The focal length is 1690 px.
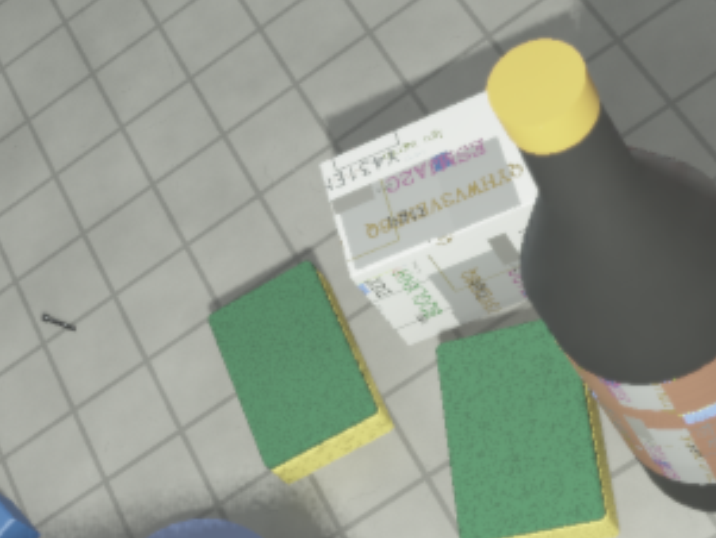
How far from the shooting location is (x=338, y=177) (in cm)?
80.5

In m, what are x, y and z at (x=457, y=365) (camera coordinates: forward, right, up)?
(0.797, 0.046, -0.045)

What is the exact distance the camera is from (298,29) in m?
0.960

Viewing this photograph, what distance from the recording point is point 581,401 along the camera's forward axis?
2.519 ft

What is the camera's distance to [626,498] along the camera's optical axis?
775mm

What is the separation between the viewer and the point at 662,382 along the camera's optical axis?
629mm

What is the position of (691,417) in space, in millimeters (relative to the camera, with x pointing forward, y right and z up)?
(660, 124, -56)

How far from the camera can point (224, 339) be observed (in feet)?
2.801

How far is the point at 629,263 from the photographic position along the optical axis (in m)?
0.578

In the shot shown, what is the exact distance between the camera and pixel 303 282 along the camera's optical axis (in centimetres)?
85.1

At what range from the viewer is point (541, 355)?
78.4 cm

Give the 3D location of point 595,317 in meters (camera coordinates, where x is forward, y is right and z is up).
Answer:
(0.596, 0.081, -0.017)
